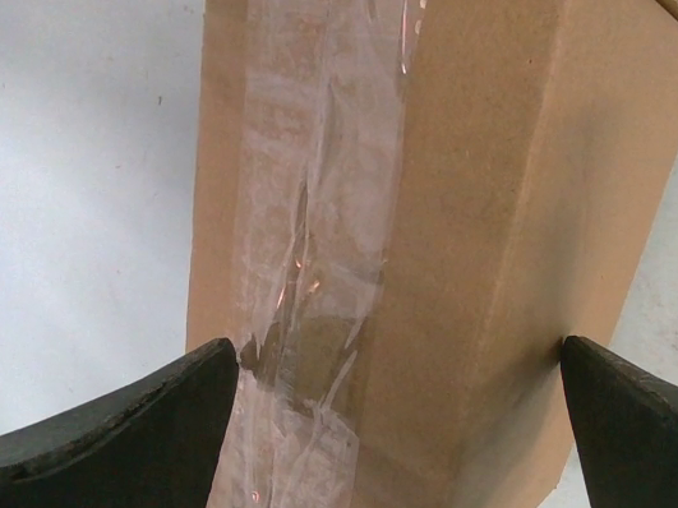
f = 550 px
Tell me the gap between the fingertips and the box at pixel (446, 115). about 2.8in
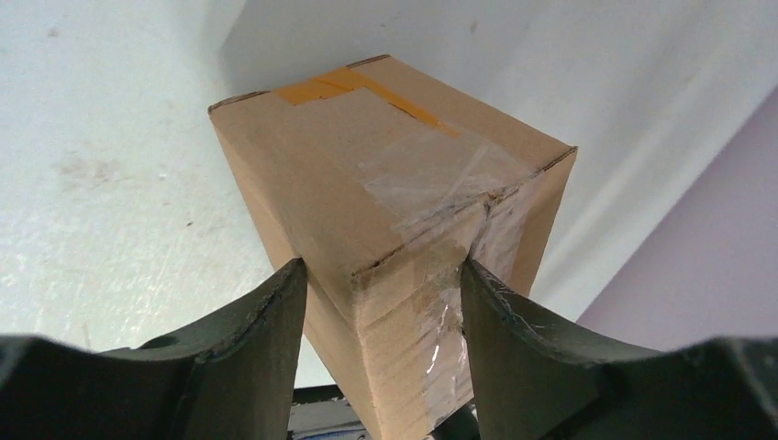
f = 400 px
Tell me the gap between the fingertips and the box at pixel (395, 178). about 1.4in
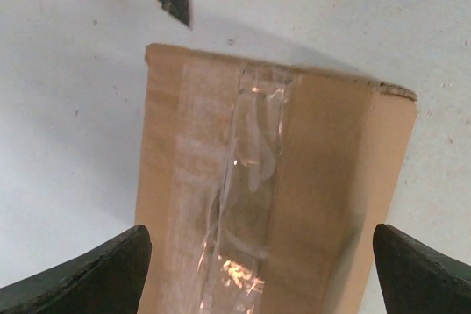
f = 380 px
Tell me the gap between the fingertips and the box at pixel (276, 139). about 1.5in
